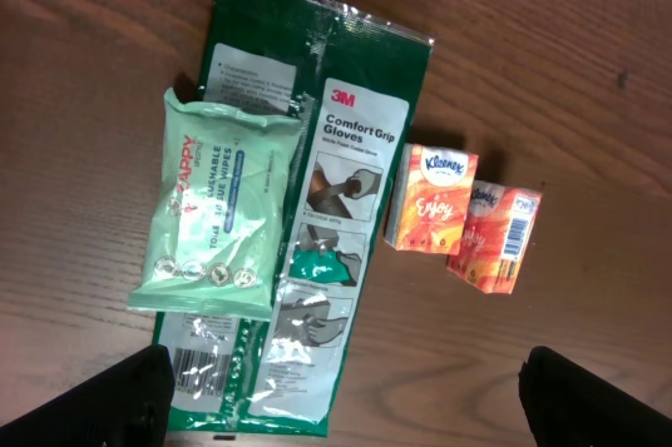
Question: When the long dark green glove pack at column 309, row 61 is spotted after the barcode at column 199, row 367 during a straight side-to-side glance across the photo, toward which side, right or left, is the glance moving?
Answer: right

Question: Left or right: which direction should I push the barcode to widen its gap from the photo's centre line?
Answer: left

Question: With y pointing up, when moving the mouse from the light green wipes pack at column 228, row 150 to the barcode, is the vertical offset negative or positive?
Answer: negative

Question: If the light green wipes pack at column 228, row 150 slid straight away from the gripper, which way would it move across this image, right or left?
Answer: left

